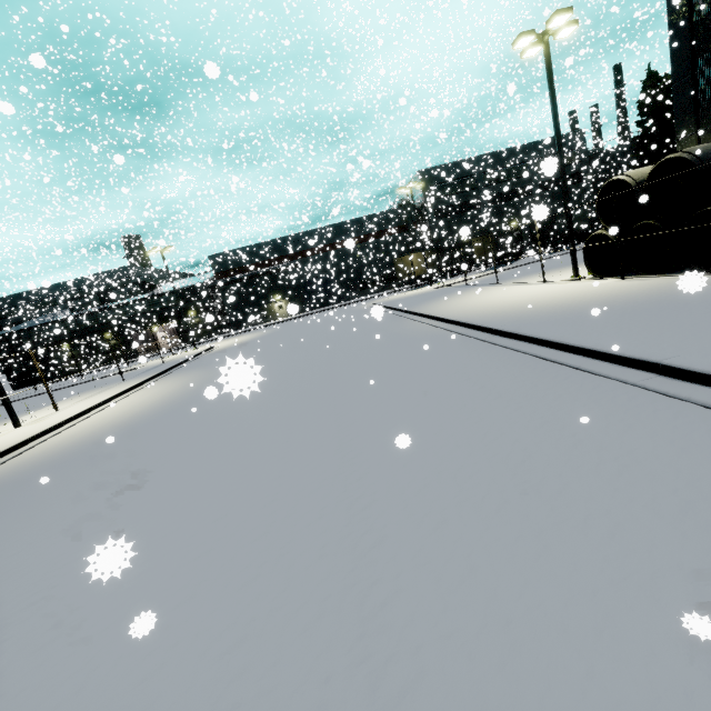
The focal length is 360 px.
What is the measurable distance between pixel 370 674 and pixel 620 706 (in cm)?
140

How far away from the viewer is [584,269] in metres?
18.9

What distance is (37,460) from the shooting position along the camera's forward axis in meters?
9.93

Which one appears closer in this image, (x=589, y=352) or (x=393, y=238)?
(x=589, y=352)

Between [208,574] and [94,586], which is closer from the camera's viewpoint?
[208,574]

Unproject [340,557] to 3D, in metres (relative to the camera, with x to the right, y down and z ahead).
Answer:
(-0.14, 1.94, 3.41)

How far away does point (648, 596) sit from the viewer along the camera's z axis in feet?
7.75

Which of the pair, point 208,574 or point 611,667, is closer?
point 611,667

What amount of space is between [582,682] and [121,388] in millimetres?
21955

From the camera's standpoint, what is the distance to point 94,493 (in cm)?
652

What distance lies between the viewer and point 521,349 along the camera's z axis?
8.14m

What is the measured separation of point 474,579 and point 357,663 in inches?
41.9

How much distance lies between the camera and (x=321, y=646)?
2607 millimetres

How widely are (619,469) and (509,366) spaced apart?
406 cm

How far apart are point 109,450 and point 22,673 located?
692 centimetres

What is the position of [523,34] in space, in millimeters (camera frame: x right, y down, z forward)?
(6569, -12509, 13875)

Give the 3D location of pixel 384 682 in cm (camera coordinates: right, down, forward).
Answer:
(19, 208, 226)

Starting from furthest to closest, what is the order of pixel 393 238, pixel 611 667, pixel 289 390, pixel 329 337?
pixel 393 238, pixel 329 337, pixel 289 390, pixel 611 667

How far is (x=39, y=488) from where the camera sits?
761 cm

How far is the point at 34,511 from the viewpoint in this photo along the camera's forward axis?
643cm

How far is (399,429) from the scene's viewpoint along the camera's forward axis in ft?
19.1

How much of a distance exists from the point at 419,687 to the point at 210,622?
1.87 metres

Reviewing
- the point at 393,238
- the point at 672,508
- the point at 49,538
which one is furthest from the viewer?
the point at 393,238
